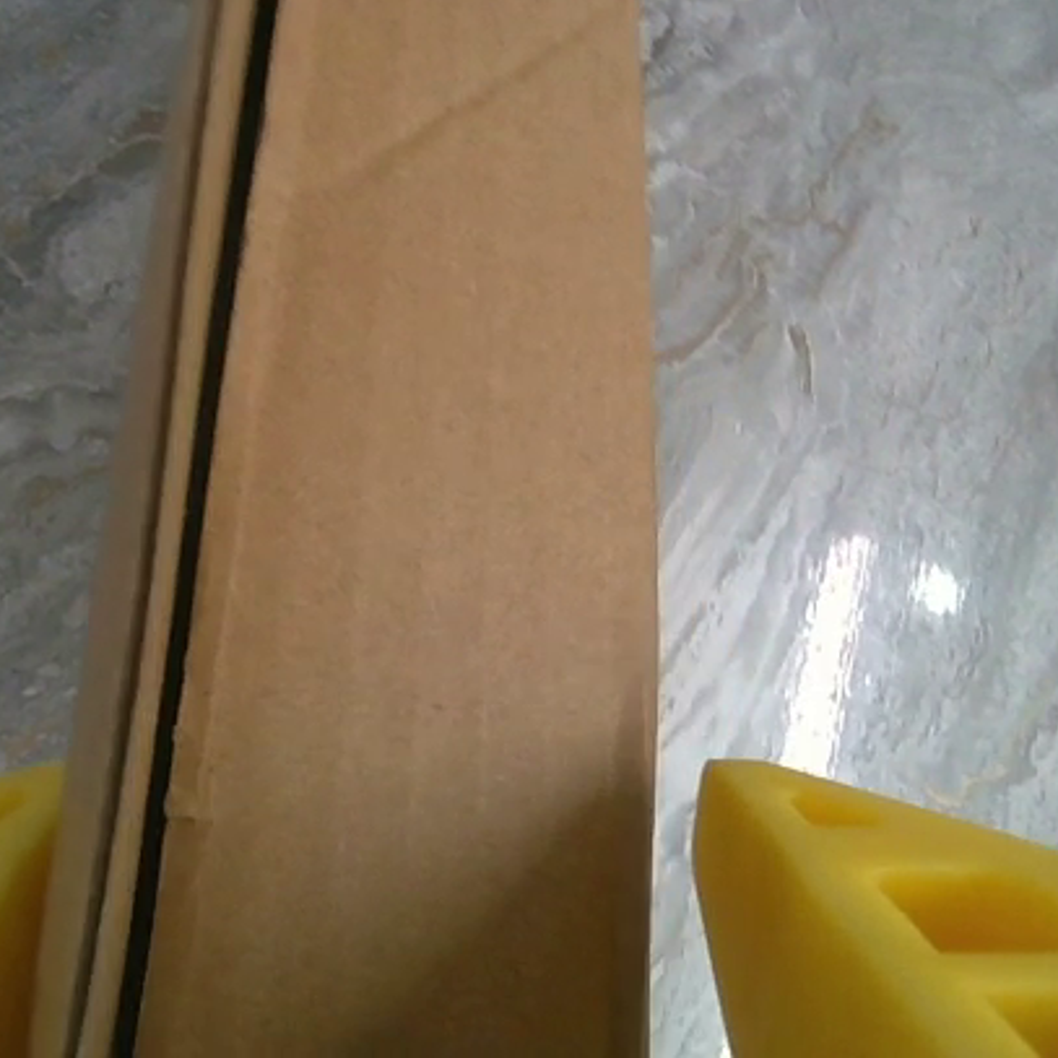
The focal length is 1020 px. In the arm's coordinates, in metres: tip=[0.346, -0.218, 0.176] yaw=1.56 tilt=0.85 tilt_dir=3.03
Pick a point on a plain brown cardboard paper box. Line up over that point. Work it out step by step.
Plain brown cardboard paper box: at (360, 812)
Going straight down, the gripper lands at: (406, 819)
Offset right in the image: about -0.006 m
Offset up in the image: about 0.000 m
Image right, in the arm's axes = (cos(yaw), sin(yaw)) = (cos(1.56), sin(1.56)) = (0.011, 1.000)
Image up, in the arm's axes = (-sin(yaw), cos(yaw)) = (-1.000, 0.011)
Move = offset right * image right + offset up * image up = -0.006 * (0.011, 1.000) + 0.000 * (-1.000, 0.011) = (0.000, -0.006) m
New position = tip + move = (0.346, -0.218) + (0.000, -0.006) = (0.346, -0.224) m
Length of the move = sqrt(0.000^2 + (-0.006)^2) = 0.006 m
Lined up before the move (within 0.02 m)? 0.006 < 0.02, so yes
